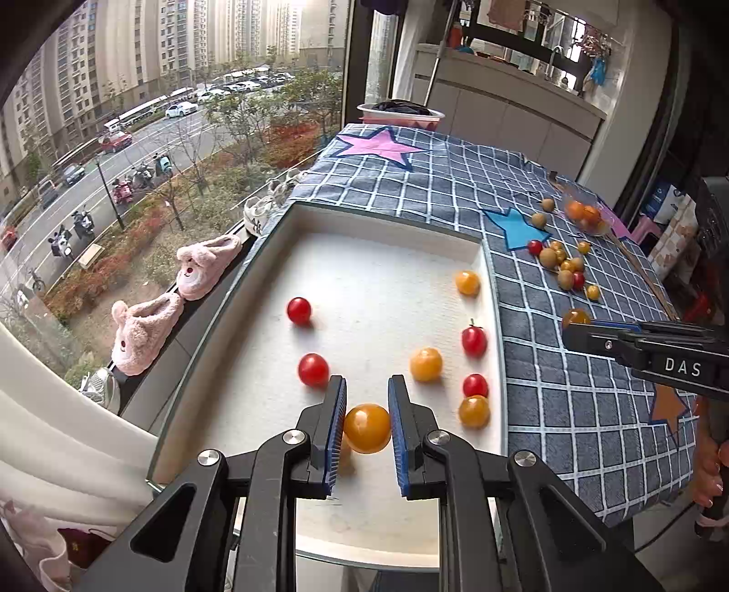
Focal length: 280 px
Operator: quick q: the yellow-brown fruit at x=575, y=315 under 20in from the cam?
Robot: Yes.
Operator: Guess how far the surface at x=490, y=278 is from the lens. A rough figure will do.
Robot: 24cm.
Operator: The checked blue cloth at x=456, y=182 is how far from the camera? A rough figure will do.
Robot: 42cm.
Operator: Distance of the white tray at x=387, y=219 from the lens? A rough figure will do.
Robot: 28cm.
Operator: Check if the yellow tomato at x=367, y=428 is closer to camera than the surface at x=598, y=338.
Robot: Yes.
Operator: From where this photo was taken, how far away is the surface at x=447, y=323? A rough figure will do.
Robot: 24cm.
